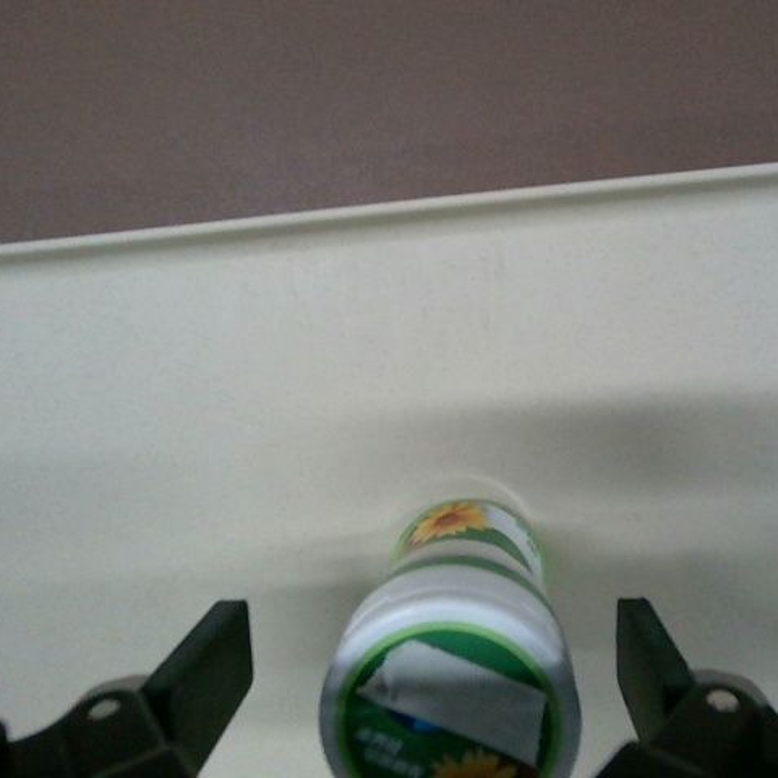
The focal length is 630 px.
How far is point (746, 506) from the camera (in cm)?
20.5
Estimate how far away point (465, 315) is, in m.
0.20
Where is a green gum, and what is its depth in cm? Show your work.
Position in the image: (454, 650)
Edge pixels: (341, 638), (564, 638)
Size in the image = 564 - 341 = 223 px
Physical size ~ 4.7 cm
Depth = focal length * physical size / size in the image = 630 * 4.7 / 223 = 13.3 cm
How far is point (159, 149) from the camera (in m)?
0.20
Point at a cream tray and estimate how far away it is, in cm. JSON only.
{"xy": [728, 324], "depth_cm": 20.0}
